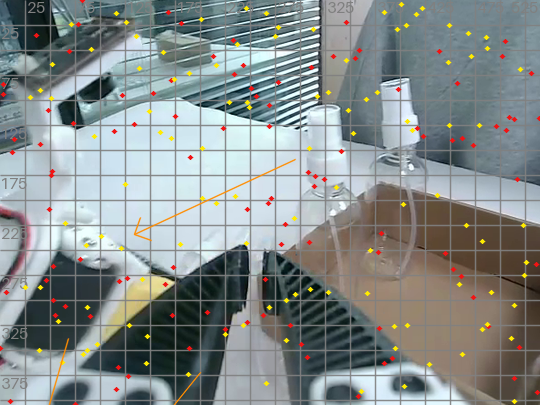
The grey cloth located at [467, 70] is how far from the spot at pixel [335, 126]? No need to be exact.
0.35 m.
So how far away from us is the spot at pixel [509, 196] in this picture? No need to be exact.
0.46 m.
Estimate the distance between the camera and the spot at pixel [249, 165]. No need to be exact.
0.56 m.
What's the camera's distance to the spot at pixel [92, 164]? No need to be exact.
0.58 m.
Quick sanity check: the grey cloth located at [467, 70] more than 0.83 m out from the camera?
Nope.
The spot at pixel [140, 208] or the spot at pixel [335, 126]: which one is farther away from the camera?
The spot at pixel [140, 208].
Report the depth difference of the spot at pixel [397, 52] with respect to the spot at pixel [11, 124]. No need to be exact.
-0.16 m.
